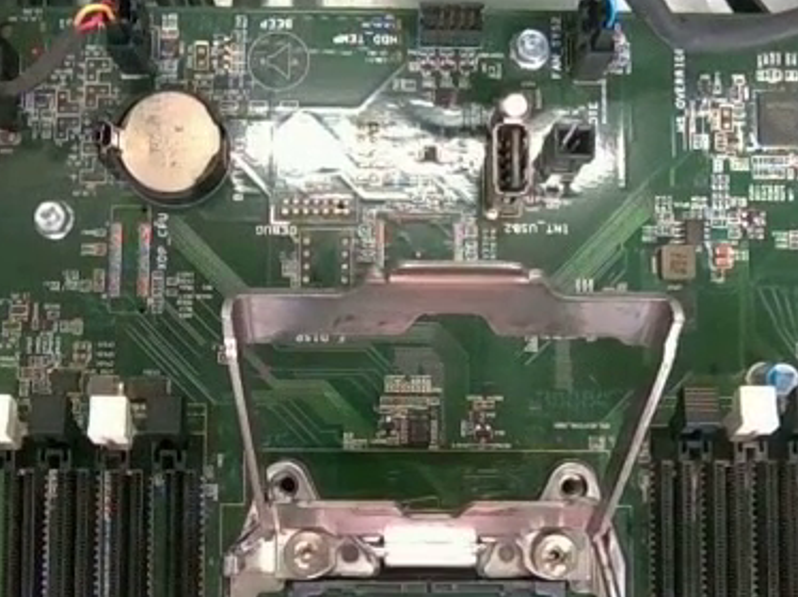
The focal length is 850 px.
<question>Check whether the width of the coin battery is under 5 cm. (yes/no)</question>
<answer>Yes.</answer>
<question>Compare the coin battery with the cpu cover: which one is closer to the camera? Answer in a sentence.</question>
<answer>Weighing the coin battery against the cpu cover for camera distance, the nearer is the cpu cover.</answer>
